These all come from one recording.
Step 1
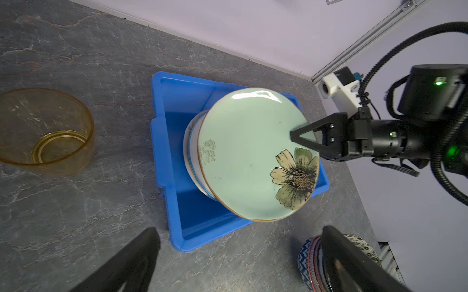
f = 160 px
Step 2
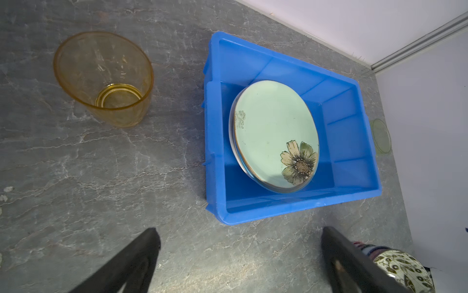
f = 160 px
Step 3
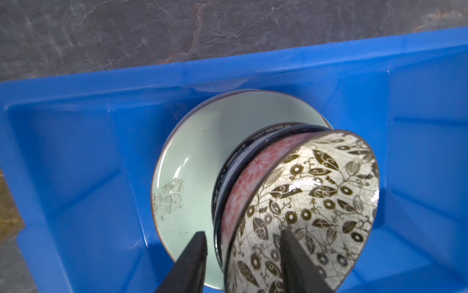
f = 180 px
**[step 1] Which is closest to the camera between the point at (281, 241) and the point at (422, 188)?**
That would be the point at (281, 241).

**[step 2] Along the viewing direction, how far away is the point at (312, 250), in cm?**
Somewhere near 35.5 cm.

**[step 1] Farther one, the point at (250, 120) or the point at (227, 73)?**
The point at (227, 73), it's more distant.

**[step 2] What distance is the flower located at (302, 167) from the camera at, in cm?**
The camera is 32.9 cm from the flower located at (302, 167).

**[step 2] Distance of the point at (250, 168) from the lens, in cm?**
Roughly 26.6 cm.

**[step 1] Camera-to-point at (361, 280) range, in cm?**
Its depth is about 6.6 cm.

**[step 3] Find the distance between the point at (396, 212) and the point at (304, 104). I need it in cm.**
Looks like 21.5 cm.

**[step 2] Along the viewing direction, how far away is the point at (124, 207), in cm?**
Roughly 22.8 cm.

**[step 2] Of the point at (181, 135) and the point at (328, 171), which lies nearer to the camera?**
Closer: the point at (181, 135)

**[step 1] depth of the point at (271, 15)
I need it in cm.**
The camera is 49.5 cm from the point at (271, 15).

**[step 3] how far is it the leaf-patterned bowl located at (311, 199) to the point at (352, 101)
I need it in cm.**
About 14.4 cm apart.

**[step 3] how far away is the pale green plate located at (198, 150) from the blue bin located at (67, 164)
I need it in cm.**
I get 9.4 cm.

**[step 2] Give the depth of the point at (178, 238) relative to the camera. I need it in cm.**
Somewhere near 24.9 cm.

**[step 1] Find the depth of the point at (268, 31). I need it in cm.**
53.6 cm or so.

